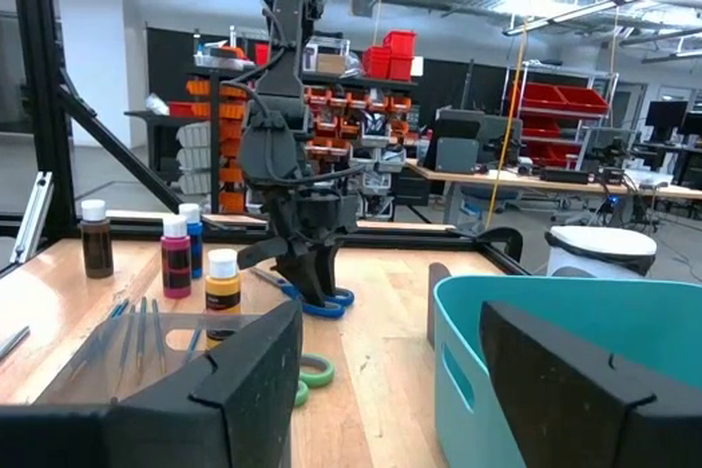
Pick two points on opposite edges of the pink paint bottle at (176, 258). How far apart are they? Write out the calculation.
Physical size ≈ 10.2 cm
Edges: (176, 215), (176, 298)
Size in pixels = 298 - 215 = 83 px
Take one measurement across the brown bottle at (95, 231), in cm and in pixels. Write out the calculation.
Physical size ≈ 10.3 cm
Edges: (92, 199), (100, 277)
Size in pixels = sqrt((100 - 92)^2 + (277 - 199)^2) = 78 px
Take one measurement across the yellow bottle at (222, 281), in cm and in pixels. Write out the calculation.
Physical size ≈ 3.4 cm
Edges: (205, 281), (240, 281)
Size in pixels = 240 - 205 = 35 px
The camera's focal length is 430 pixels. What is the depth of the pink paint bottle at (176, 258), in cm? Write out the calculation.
Depth = focal length * physical size / size in pixels = 430 * 10.2 / 83 = 52.8 cm
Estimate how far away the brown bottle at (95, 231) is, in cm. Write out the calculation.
Depth = focal length * physical size / size in pixels = 430 * 10.3 / 78 = 56.8 cm
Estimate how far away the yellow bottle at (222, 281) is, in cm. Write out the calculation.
Depth = focal length * physical size / size in pixels = 430 * 3.4 / 35 = 41.8 cm
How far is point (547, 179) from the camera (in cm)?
251.5
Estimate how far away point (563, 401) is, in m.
0.072
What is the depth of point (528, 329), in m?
0.085
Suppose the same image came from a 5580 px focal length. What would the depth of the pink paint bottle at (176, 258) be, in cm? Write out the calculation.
Depth = focal length * physical size / size in pixels = 5580 * 10.2 / 83 = 685.7 cm
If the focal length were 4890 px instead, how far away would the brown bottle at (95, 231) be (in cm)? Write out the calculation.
Depth = focal length * physical size / size in pixels = 4890 * 10.3 / 78 = 645.7 cm
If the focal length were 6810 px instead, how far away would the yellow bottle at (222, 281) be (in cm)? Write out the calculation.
Depth = focal length * physical size / size in pixels = 6810 * 3.4 / 35 = 661.5 cm
